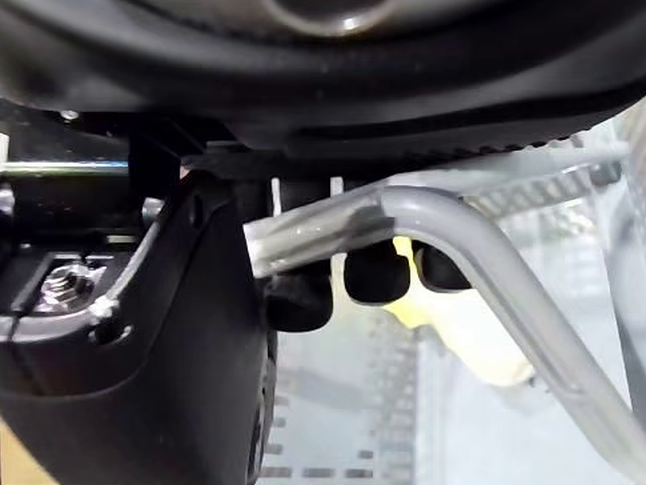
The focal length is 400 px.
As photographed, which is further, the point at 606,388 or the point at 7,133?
the point at 606,388

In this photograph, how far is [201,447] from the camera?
6.8 centimetres

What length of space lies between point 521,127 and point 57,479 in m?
0.092

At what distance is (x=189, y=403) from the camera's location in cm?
6.2

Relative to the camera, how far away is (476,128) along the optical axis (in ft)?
0.210

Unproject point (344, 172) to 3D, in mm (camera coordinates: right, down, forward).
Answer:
(5, -16, 90)

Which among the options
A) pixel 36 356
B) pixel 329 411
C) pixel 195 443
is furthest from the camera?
pixel 329 411

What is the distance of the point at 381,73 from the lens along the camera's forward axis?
5.0cm

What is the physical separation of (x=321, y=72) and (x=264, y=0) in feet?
0.035

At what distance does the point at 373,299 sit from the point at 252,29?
0.327 feet

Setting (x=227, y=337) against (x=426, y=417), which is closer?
(x=227, y=337)

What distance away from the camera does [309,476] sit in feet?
0.924

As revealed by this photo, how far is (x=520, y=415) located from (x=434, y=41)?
36.2 cm

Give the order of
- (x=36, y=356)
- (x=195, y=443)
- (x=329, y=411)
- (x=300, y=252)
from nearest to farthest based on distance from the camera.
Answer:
(x=36, y=356) → (x=195, y=443) → (x=300, y=252) → (x=329, y=411)

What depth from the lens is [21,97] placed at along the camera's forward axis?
0.170 ft

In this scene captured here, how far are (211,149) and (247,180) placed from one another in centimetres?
2.9

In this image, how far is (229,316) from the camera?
0.246 ft

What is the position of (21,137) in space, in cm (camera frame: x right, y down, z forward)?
(-4.4, -1.5, 5.6)

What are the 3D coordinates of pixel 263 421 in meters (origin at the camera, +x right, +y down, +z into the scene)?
(-0.015, 0.045, 0.103)

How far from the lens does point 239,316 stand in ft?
0.261

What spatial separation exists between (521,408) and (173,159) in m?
0.359

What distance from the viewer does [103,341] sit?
46mm

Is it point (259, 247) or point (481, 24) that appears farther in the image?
point (259, 247)
